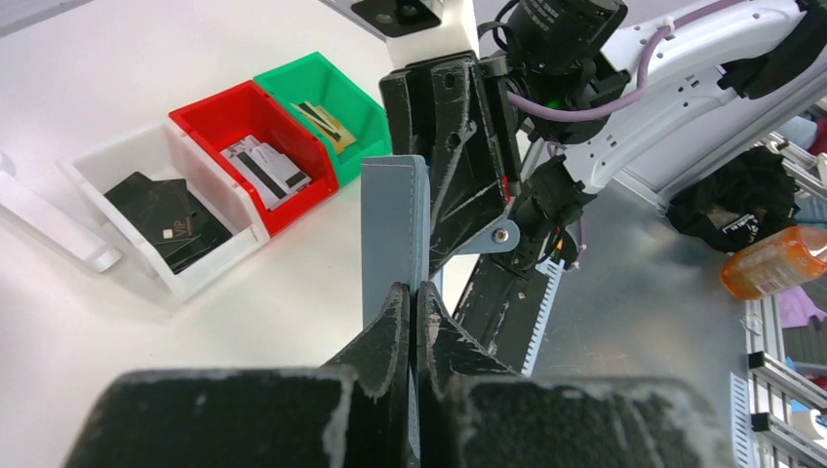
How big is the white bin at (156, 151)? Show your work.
Physical size ≈ 18.5 cm
Edges: (121, 136), (222, 273)
Size in pixels = √((222 - 121)² + (273 - 136)²) = 170 px
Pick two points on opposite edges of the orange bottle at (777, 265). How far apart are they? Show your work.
Physical size ≈ 9.2 cm
Edges: (767, 238), (786, 288)
Size in pixels = √((786 - 767)² + (288 - 238)²) = 53 px
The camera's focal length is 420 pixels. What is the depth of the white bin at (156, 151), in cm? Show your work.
Depth = focal length · physical size / size in pixels = 420 · 18.5 / 170 = 45.7 cm
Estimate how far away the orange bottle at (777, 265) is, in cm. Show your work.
Depth = focal length · physical size / size in pixels = 420 · 9.2 / 53 = 72.9 cm
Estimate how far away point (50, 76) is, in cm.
54.3
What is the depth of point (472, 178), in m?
0.261
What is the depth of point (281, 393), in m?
0.033
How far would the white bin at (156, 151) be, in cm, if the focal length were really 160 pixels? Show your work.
Depth = focal length · physical size / size in pixels = 160 · 18.5 / 170 = 17.4 cm
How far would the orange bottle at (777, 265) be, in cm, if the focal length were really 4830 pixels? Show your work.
Depth = focal length · physical size / size in pixels = 4830 · 9.2 / 53 = 838.4 cm
